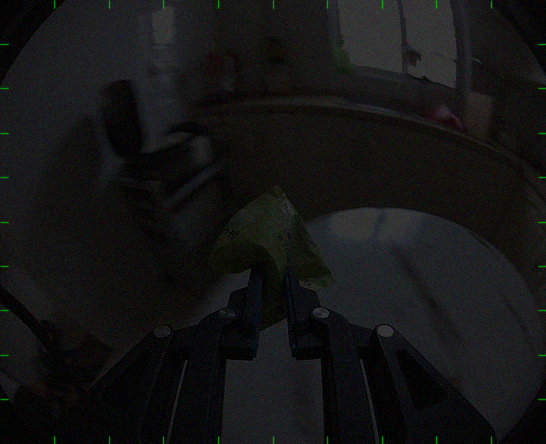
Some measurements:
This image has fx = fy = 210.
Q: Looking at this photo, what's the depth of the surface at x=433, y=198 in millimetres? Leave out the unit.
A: 709
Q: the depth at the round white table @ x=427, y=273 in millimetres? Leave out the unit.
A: 210
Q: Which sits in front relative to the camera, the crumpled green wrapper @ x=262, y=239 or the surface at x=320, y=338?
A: surface at x=320, y=338
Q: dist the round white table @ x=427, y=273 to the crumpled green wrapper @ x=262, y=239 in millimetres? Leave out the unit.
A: 234
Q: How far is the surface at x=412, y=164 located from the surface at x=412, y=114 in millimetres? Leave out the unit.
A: 343
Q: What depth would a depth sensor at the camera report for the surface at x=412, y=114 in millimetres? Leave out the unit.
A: 773
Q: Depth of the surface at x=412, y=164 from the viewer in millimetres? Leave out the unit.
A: 684
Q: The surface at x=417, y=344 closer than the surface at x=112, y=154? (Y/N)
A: Y
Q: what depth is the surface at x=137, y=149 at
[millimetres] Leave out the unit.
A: 549
